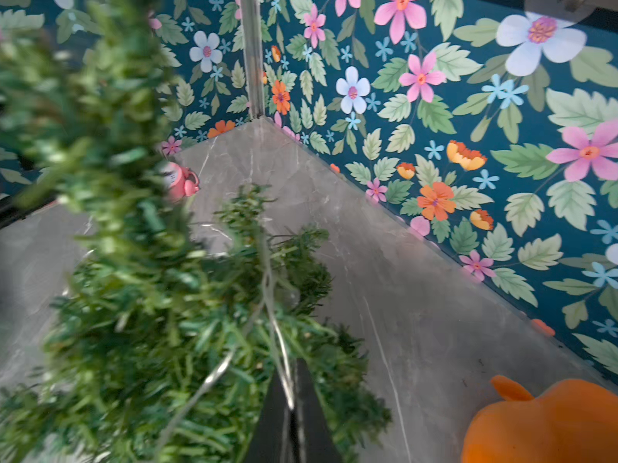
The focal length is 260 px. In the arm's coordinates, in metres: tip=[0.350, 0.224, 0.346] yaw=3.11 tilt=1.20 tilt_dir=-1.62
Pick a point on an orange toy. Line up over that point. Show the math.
Orange toy: pixel (577, 425)
Going straight down, the gripper lands at: (277, 450)
Offset right in the image ≈ 0.346 m
Offset up in the image ≈ 0.018 m
Image right, in the arm's axes = (cos(yaw), sin(yaw)) = (cos(3.11), sin(3.11)) = (-1.000, 0.032)
Image up, in the arm's axes = (-sin(yaw), cos(yaw)) = (-0.032, -1.000)
Move = offset right × image right + offset up × image up = 0.346 × (-1.000, 0.032) + 0.018 × (-0.032, -1.000) = (-0.347, -0.007) m
New position = tip + move = (0.350, 0.224) + (-0.347, -0.007) = (0.003, 0.217) m
Distance to move = √((-0.347)² + (-0.007)²) = 0.347 m
Already lined up (within 0.02 m)? 0.347 ≥ 0.02, so no
